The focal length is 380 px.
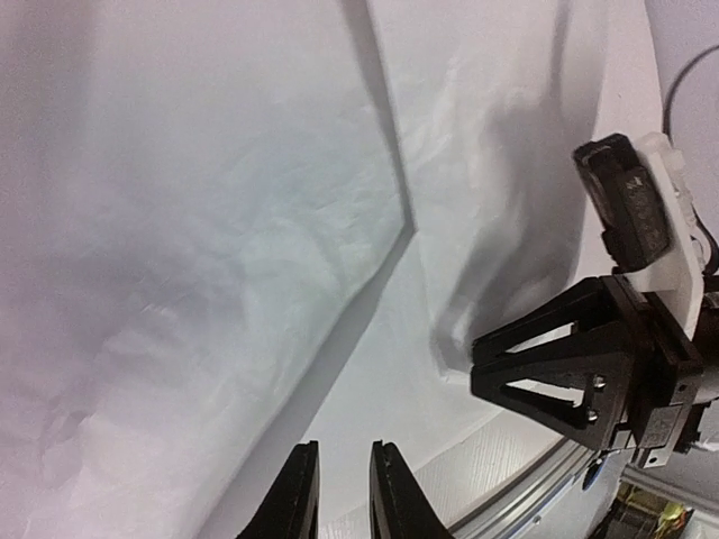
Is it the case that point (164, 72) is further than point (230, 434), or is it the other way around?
point (230, 434)

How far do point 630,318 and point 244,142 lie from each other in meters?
0.178

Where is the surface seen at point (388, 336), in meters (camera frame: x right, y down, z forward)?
(0.019, 0.036, 0.185)

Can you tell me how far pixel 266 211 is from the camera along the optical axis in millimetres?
145

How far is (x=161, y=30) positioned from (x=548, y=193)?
252 mm

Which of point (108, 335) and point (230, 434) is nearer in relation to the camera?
point (108, 335)

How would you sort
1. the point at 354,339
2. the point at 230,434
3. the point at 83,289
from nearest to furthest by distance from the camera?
the point at 83,289
the point at 230,434
the point at 354,339

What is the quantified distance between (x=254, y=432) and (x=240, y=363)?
0.035 m

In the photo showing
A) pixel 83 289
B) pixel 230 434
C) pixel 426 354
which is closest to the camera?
pixel 83 289

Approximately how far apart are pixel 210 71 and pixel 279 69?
0.028 metres

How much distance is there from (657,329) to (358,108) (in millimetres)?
167

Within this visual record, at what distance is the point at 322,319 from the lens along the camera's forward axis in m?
0.165

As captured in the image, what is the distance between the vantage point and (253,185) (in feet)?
0.461

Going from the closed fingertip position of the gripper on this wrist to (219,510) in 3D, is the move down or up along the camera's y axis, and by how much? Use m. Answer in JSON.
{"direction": "down", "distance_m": 0.065}

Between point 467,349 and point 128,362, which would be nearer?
point 128,362

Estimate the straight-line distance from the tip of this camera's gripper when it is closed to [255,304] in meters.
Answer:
0.074

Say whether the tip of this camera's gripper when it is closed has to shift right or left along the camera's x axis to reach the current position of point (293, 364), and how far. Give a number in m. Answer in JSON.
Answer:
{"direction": "left", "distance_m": 0.025}

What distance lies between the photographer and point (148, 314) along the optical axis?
125 millimetres

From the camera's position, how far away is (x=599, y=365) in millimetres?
135

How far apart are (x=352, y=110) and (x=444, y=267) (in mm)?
94

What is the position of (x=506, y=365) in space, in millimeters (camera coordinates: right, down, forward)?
(74, 49, 167)

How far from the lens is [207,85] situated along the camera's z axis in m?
0.125

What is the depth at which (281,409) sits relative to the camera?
159 millimetres

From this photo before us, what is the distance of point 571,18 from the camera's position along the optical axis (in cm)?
26.5

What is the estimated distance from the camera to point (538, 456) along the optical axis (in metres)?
0.321

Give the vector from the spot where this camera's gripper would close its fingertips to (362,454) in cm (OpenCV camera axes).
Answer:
(0.6, 5.2, 9.5)

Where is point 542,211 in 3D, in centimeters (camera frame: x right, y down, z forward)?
(13.3, -3.5, 24.1)
